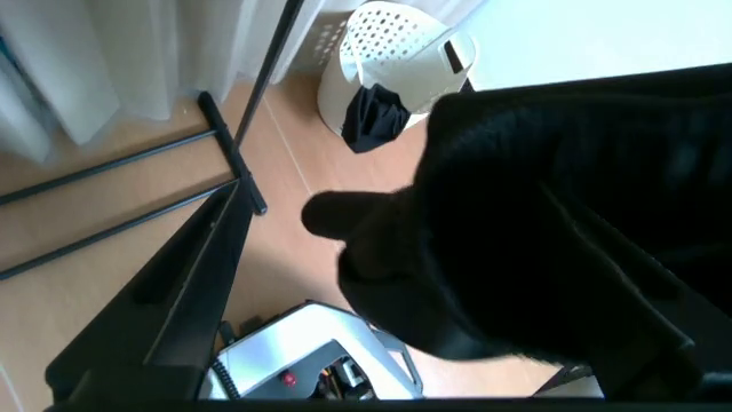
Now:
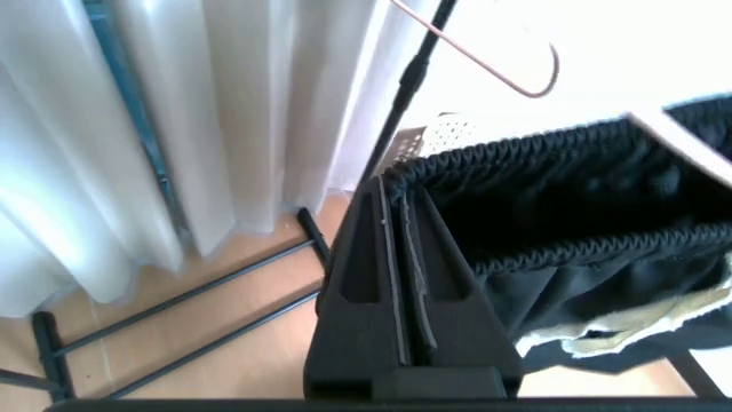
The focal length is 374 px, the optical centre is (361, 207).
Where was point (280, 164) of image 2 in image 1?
[169, 32]
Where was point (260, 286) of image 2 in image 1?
[150, 177]
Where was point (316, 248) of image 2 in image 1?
[219, 140]
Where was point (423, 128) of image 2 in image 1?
[350, 13]
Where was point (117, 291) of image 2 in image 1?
out of view
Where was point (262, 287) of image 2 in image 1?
[153, 178]
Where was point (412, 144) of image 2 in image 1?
[336, 32]
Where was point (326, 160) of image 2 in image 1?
[229, 36]
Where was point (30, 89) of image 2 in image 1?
out of view
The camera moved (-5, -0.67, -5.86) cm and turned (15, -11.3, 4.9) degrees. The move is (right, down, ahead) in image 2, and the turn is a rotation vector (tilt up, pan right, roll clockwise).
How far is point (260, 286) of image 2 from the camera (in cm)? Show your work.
Match in image 1: (150, 177)
Lens distortion: small
With the camera's turn undone = (150, 177) rotated by (-15, 11.3, -4.9) degrees = (238, 288)
Parallax in x = 238 - 260 = -22 px
Pixels from centre = 238 - 361 = -123 px
Depth = (focal length × move right - pixels from centre × move ahead) / parallax = (374 × (-5) - (-123) × (-5.86)) / (-22) = (-1870 - 720.78) / (-22) = -2590.78 / (-22) = 117.8 cm
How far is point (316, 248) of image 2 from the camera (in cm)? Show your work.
Match in image 1: (219, 140)
Lens distortion: small
With the camera's turn undone = (219, 140) rotated by (-15, 11.3, -4.9) degrees = (299, 248)
Parallax in x = 299 - 316 = -17 px
Pixels from centre = 299 - 361 = -62 px
Depth = (focal length × move right - pixels from centre × move ahead) / parallax = (374 × (-5) - (-62) × (-5.86)) / (-17) = (-1870 - 363.32) / (-17) = -2233.32 / (-17) = 131.4 cm
